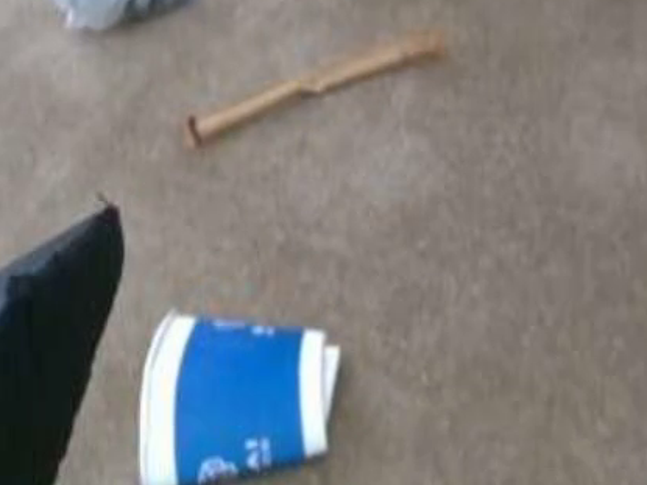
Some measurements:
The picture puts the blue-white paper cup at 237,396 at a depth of 473mm.
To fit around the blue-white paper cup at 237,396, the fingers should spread 118mm.
